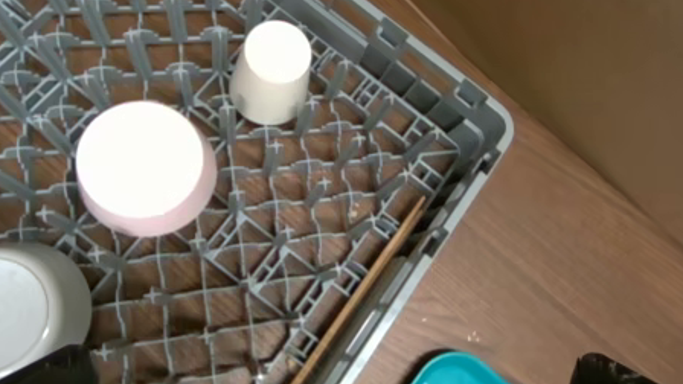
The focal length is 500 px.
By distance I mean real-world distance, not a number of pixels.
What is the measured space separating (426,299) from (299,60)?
0.904 feet

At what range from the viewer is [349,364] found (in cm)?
39.3

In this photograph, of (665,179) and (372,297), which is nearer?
(372,297)

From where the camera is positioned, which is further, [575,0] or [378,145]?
[378,145]

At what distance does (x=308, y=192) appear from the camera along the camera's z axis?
50.6 centimetres

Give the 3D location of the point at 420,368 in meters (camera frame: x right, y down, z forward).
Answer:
(0.080, 0.179, 0.501)

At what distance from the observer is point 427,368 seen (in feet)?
1.613

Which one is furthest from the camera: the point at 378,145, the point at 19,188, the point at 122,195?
the point at 378,145

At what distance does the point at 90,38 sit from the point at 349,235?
0.332 m

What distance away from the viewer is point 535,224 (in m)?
0.572

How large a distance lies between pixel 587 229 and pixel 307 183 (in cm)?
33.9

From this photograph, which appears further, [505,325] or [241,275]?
[505,325]

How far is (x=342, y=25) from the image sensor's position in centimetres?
50.4

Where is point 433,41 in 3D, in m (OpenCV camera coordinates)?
(0.112, -0.181, 0.602)

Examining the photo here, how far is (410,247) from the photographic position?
482 mm

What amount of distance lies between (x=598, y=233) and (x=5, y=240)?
62.5 centimetres

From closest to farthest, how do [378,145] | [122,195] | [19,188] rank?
1. [122,195]
2. [19,188]
3. [378,145]

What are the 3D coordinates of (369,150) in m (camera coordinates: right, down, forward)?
(0.030, -0.044, 0.528)

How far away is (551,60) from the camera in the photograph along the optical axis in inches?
20.67

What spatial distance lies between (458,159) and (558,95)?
13.8cm

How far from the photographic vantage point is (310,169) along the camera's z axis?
0.509 m

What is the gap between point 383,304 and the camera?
0.422 m

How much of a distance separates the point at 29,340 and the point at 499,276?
444 millimetres
